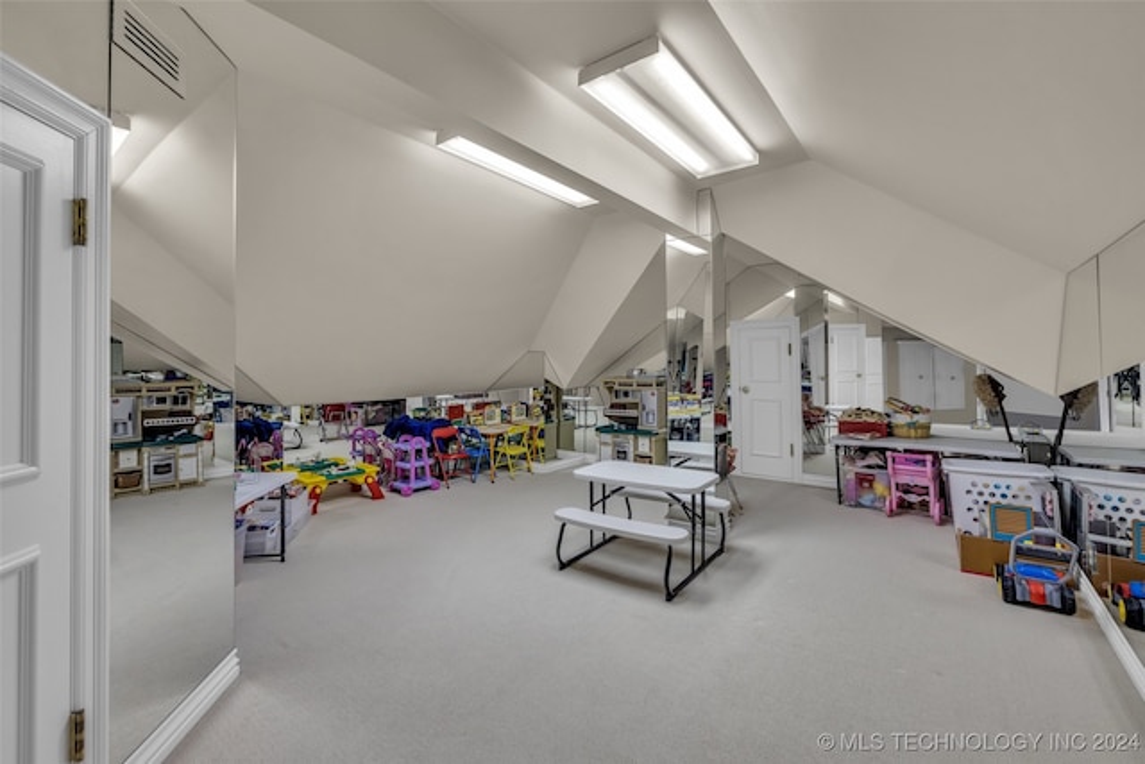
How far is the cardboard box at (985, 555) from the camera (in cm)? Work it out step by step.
Opposite edges: (957, 553), (1009, 553)
True size ≈ 33.2 cm
Apparent size = 1009 − 957 = 52 px
Focal length ≈ 500 px
Depth = focal length × true size / apparent size = 500 × 33.2 / 52 = 319.2 cm
